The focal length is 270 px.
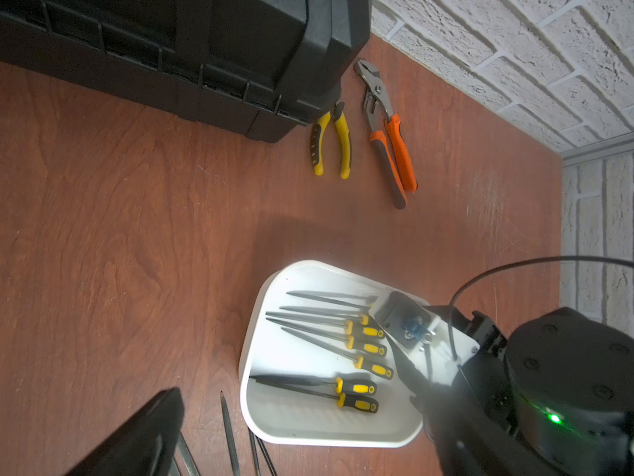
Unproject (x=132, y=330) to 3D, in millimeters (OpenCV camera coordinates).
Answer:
(-180, 84, 250)

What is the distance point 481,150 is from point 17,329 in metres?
0.697

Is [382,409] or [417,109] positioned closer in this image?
[382,409]

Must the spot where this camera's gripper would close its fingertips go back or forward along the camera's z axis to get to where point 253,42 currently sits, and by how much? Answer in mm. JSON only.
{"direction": "forward", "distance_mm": 82}

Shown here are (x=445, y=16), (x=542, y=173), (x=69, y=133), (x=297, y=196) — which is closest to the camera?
(x=69, y=133)

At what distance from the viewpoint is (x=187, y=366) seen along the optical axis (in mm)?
270

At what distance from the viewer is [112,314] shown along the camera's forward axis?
0.244 meters

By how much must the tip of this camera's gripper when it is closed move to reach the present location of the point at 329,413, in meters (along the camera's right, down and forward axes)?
(0.019, 0.146, 0.225)

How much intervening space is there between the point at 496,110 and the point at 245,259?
0.612 meters

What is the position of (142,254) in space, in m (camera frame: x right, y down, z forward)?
(-0.174, 0.016, 0.258)

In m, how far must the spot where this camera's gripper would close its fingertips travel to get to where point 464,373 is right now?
0.190

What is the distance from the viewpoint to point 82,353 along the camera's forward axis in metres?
0.231

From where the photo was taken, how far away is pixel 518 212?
58.5 cm

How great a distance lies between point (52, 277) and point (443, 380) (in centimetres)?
35.3

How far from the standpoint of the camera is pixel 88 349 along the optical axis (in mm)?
233

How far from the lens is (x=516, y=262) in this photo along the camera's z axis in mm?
536

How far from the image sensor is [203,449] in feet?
0.891

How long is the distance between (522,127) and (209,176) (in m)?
0.699

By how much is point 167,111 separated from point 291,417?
330 millimetres

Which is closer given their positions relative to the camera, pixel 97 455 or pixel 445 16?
pixel 97 455

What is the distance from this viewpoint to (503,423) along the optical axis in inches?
7.91

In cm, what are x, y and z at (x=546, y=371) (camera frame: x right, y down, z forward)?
(13.5, 7.4, 16.1)

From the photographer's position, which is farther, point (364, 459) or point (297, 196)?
point (364, 459)

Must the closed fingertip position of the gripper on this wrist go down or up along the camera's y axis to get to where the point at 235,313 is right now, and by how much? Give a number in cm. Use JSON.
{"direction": "down", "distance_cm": 2.8}

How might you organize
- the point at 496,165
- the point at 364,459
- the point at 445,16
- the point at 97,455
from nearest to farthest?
the point at 97,455
the point at 364,459
the point at 445,16
the point at 496,165

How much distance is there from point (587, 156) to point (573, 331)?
74.6 cm

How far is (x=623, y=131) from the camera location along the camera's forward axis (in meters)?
0.608
